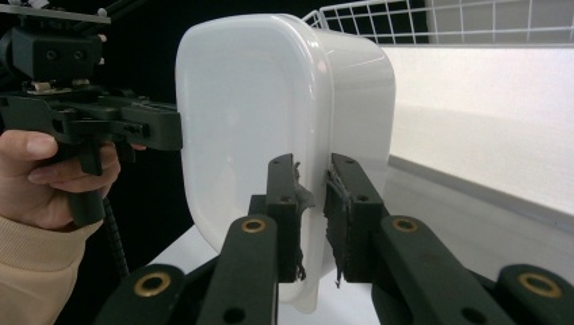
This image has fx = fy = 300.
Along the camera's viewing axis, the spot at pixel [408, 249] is 0.061 m out.
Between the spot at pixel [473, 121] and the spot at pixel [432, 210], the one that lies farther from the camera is the spot at pixel [432, 210].
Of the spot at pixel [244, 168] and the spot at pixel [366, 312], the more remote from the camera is the spot at pixel [366, 312].
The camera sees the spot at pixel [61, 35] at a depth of 0.215 m.
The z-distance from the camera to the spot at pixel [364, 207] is 0.073 m.
